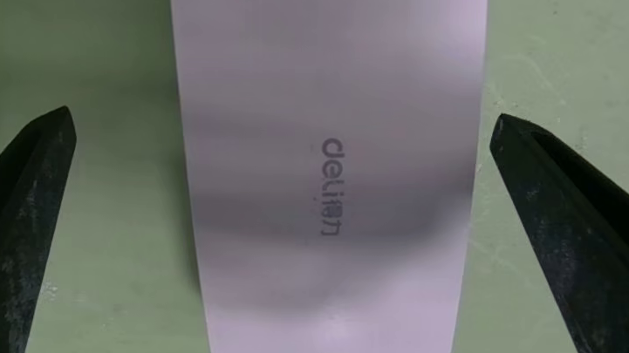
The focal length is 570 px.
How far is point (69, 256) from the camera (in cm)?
16.4
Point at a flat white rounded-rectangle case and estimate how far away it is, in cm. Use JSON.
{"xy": [331, 108], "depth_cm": 11.3}
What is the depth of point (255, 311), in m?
0.133
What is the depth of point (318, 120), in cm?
11.4
